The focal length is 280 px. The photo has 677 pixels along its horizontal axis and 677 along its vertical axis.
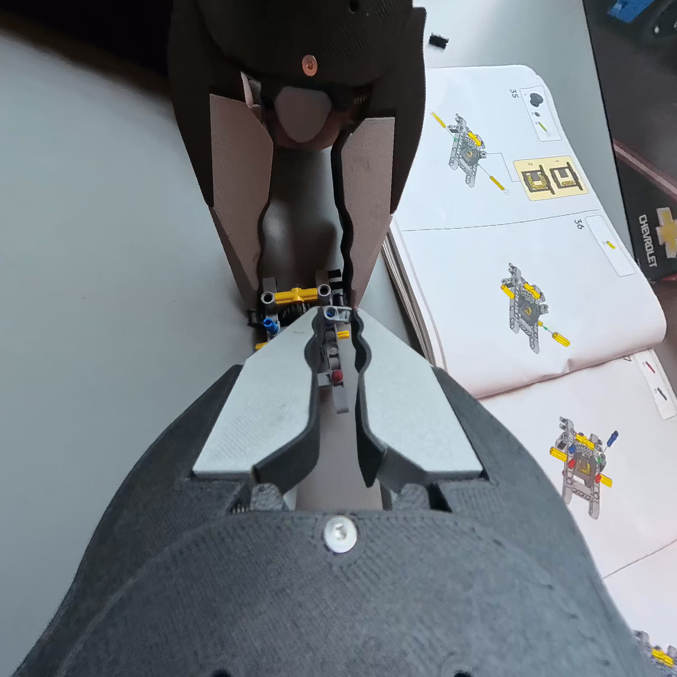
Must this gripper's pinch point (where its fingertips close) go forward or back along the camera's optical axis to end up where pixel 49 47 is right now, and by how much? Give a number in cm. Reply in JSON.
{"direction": "forward", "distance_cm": 3.2}

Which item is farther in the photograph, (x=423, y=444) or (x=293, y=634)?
(x=423, y=444)

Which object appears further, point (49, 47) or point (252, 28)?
point (49, 47)

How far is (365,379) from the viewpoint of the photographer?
9.1 cm

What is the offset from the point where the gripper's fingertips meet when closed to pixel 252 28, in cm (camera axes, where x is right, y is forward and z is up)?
(-2.9, -5.5, 9.2)

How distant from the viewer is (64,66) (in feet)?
0.604

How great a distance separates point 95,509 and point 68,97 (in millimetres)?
248

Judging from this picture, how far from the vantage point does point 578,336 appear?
200 mm

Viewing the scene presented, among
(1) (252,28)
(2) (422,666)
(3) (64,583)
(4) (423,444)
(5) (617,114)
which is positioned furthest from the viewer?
(5) (617,114)

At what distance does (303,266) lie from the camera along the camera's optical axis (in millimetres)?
187

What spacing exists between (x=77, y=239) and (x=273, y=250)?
112mm

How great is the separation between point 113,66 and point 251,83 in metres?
0.143

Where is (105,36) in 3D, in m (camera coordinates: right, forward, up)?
(-0.150, 0.183, 0.195)

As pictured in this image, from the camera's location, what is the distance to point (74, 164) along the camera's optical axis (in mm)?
173

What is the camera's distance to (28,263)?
159mm

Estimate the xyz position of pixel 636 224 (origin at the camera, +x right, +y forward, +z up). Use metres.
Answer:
(0.253, 0.241, 0.097)

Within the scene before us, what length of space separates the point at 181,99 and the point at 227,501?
13.8cm

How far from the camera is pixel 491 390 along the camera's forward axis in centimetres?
18.2

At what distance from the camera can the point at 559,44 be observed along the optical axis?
0.903 feet

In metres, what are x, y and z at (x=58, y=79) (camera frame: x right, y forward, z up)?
(-0.179, 0.182, 0.166)

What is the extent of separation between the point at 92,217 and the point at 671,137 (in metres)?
0.419

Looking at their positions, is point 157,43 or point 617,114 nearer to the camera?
point 157,43

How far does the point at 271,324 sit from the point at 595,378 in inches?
9.07

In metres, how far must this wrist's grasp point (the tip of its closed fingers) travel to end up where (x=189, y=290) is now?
0.093

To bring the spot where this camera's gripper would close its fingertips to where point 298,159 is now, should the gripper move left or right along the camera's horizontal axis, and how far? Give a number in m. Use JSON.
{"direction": "left", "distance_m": 0.028}

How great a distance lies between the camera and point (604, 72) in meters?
0.270

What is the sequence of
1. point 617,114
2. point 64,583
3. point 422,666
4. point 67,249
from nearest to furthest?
point 422,666 → point 64,583 → point 67,249 → point 617,114
